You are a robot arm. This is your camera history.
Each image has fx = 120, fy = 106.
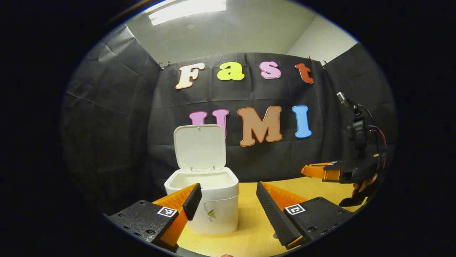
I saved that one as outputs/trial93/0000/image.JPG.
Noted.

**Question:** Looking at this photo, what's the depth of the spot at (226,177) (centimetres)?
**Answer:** 39.1 cm

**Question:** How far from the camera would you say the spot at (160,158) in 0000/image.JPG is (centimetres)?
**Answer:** 80.3 cm

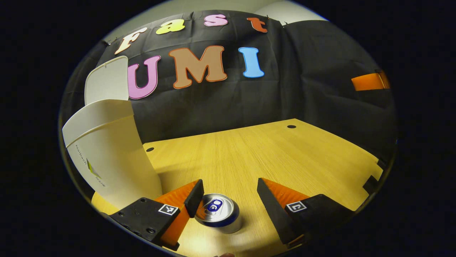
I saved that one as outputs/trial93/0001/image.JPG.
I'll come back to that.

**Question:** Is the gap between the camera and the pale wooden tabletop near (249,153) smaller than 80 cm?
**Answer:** Yes

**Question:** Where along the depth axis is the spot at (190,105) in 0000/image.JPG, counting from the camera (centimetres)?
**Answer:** 84.8 cm

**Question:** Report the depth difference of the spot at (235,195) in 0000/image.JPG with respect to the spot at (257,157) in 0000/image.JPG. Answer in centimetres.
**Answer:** -54.3 cm

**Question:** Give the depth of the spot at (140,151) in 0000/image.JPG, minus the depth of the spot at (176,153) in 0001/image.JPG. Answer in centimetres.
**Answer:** 20.9 cm

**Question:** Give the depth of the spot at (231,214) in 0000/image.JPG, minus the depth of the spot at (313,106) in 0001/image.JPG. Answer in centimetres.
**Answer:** -35.2 cm

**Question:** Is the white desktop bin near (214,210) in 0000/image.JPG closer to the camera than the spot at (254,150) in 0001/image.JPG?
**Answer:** Yes

